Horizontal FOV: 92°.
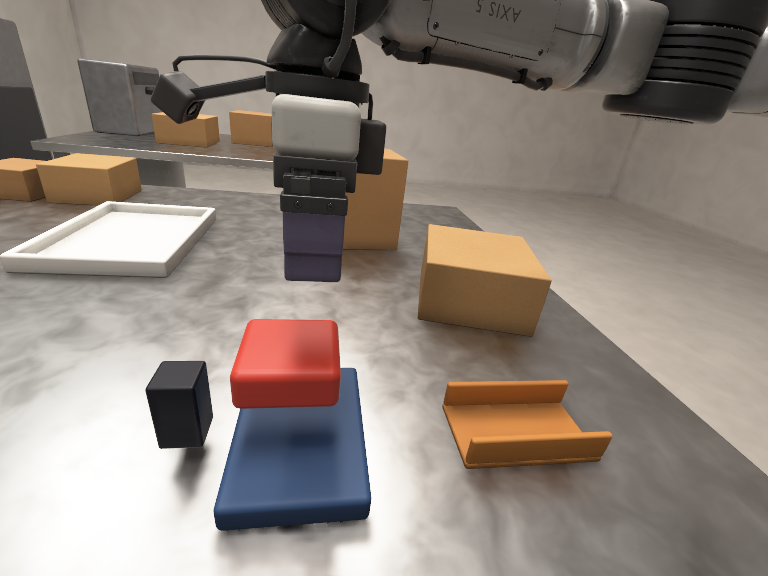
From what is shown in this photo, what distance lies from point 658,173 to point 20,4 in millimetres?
8549

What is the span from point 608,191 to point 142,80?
7.23 meters

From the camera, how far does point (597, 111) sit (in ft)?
20.28

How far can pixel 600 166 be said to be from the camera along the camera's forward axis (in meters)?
6.63

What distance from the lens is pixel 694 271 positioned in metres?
3.69

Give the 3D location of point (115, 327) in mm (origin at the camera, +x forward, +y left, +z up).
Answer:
(542, 390, -57)

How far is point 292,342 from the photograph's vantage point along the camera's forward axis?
34.0 centimetres

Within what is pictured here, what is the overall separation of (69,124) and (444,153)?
5181 millimetres

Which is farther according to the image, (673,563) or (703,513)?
(703,513)

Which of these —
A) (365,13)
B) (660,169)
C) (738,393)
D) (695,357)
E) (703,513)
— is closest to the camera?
(365,13)

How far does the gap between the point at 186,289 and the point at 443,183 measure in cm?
614.0

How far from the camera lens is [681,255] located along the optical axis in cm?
414.0

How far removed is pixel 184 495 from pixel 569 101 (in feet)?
23.90

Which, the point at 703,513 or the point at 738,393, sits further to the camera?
the point at 738,393

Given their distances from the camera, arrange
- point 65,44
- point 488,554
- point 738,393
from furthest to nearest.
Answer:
point 65,44 → point 738,393 → point 488,554

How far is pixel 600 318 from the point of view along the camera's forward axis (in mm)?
2581

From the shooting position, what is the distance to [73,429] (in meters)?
0.38

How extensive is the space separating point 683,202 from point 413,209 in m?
6.15

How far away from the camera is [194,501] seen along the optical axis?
332mm

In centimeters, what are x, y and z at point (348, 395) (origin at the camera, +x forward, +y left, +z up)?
(42.7, 4.1, -12.3)

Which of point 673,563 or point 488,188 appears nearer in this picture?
point 673,563

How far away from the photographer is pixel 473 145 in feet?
20.18

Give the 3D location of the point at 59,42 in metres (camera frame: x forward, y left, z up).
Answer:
(4.506, 3.919, 2.965)
